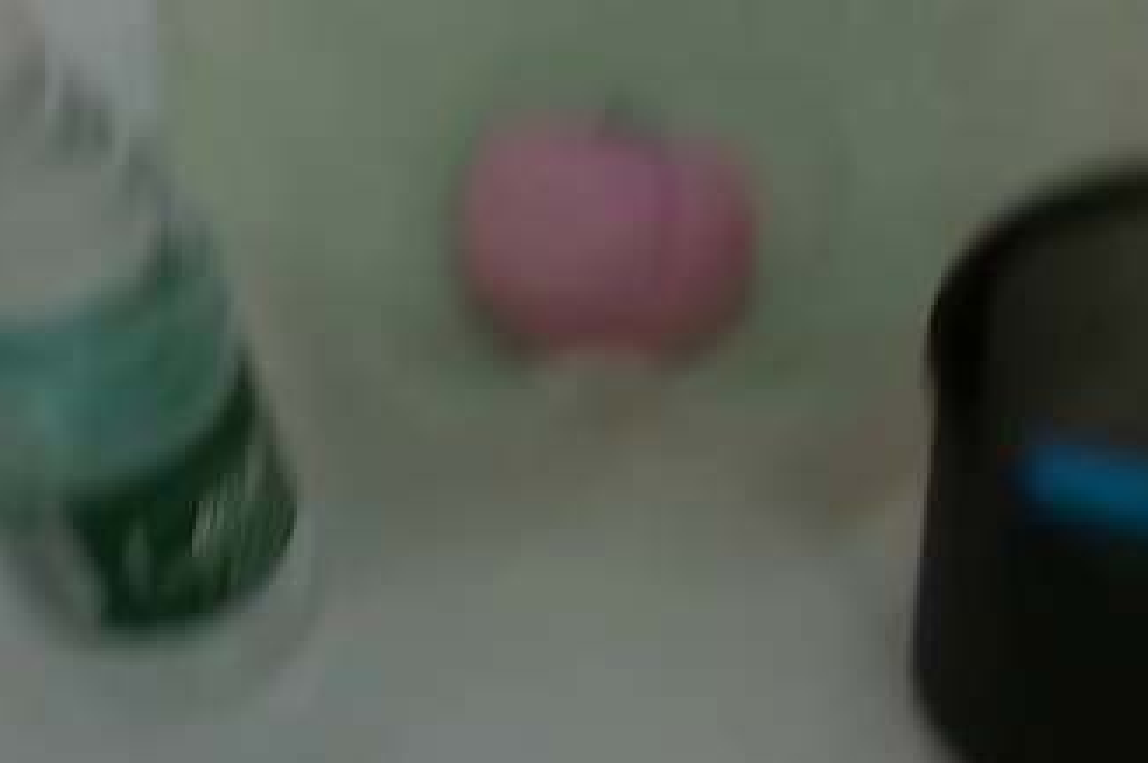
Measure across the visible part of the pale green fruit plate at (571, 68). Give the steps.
Actual size ≈ 20.7 cm
Edges: (166, 73), (1135, 63)
Size in pixels = √((1135 − 166)² + (73 − 63)²) = 969 px
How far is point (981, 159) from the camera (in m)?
0.474
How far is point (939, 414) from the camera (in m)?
0.323
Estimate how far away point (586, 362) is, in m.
0.392
